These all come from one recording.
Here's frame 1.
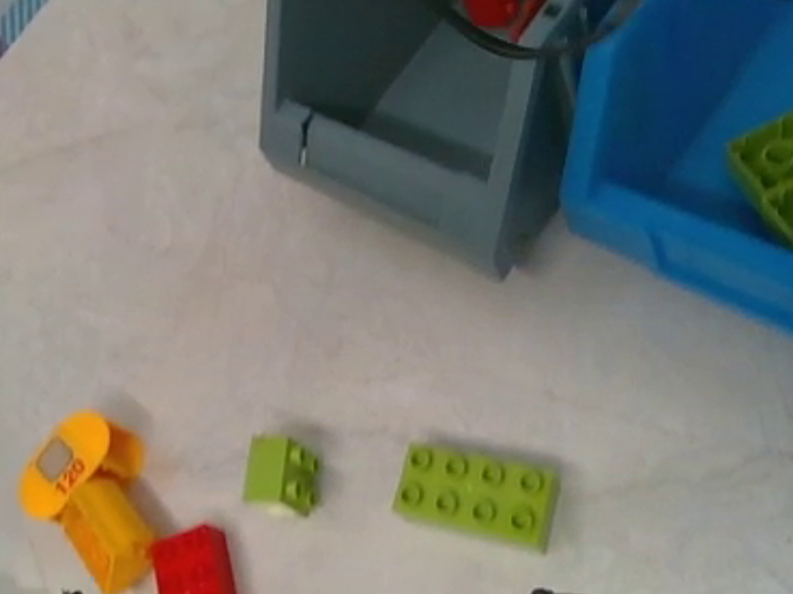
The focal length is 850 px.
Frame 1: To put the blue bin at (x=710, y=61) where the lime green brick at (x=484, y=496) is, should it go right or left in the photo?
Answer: Left
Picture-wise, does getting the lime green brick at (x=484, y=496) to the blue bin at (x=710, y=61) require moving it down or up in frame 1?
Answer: Up
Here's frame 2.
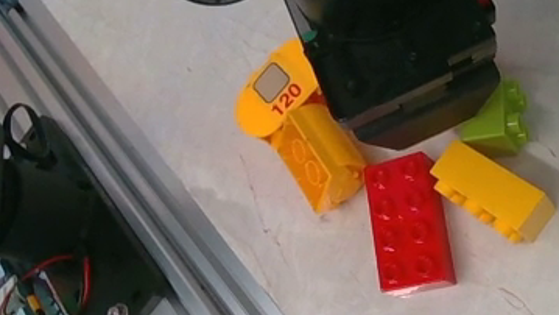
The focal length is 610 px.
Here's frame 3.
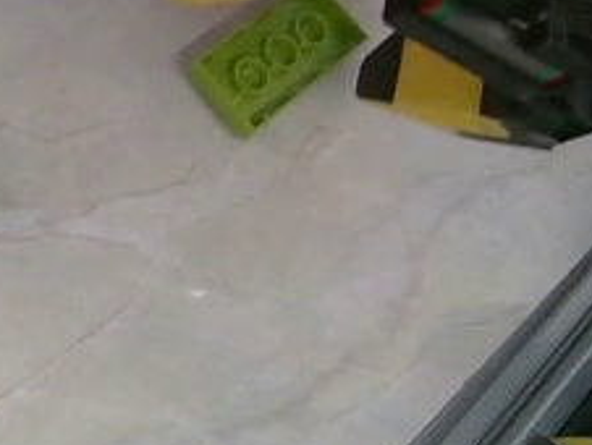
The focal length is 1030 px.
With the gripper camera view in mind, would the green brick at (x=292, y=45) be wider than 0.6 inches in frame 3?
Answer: Yes
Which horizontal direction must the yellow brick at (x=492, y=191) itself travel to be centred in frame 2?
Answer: Left
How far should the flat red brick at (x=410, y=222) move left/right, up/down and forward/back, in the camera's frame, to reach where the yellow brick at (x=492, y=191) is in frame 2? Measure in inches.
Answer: 1.2 inches to the right, 0.6 inches up, 1.2 inches back
